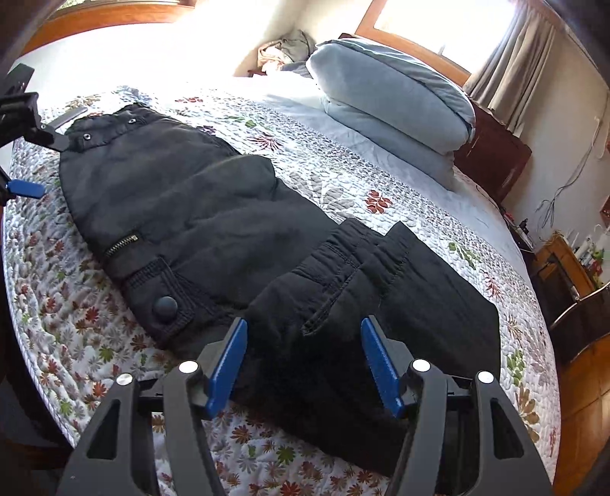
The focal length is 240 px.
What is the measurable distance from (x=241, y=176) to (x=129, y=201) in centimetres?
13.0

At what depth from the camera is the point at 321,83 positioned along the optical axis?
773 millimetres

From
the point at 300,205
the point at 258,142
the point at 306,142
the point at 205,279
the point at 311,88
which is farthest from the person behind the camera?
the point at 311,88

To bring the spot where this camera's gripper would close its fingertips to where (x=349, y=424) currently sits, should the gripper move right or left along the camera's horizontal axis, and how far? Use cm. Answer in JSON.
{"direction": "right", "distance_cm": 2.7}

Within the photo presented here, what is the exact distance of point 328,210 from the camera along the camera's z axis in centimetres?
36.2

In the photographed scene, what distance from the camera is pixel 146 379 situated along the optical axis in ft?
0.405

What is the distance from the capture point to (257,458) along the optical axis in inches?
4.52

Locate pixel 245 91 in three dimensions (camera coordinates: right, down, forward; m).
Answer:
(-0.234, -0.676, 0.741)

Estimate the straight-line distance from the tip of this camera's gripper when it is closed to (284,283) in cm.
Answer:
3.0

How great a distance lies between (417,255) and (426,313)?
63mm

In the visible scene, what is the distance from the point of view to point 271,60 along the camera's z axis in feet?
4.470

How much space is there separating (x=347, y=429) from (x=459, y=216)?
0.729m

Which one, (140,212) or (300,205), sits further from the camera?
(300,205)

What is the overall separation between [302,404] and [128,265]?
0.156m

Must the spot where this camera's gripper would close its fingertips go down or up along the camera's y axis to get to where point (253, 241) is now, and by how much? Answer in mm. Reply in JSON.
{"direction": "up", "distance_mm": 52}

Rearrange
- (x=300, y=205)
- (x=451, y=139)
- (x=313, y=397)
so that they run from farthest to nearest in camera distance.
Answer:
1. (x=451, y=139)
2. (x=300, y=205)
3. (x=313, y=397)

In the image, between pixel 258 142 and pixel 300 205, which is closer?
pixel 300 205

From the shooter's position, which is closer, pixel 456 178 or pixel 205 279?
pixel 205 279

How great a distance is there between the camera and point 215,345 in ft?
0.282

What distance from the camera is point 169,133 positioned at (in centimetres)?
24.5

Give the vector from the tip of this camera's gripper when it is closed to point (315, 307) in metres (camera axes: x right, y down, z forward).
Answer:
(0.005, -0.008, 0.008)

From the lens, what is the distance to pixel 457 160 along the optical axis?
137.0 centimetres

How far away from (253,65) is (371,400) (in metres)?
2.275

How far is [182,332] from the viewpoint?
0.129m

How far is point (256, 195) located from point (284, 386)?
0.645 feet

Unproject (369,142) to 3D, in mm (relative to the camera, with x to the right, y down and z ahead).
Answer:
(252, -456, 798)

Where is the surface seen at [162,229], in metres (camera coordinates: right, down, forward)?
(-0.118, -0.025, 0.168)
